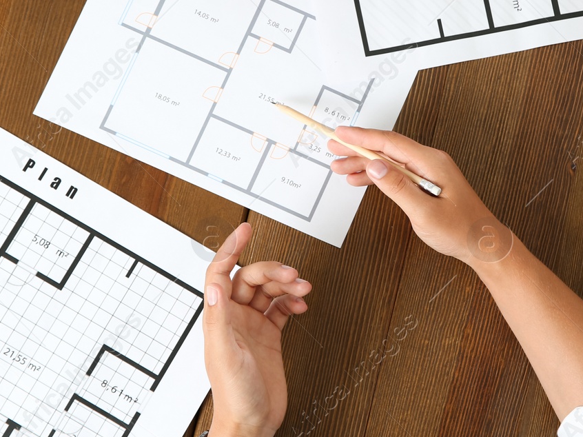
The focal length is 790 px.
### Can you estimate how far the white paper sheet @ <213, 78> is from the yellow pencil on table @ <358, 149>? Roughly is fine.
About 15 centimeters apart.

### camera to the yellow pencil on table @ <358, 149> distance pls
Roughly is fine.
It's about 65 centimeters away.

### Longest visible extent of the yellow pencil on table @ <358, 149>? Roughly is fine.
It comes to about 16 centimeters.

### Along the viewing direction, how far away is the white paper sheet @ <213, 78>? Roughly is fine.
70 centimeters or so.

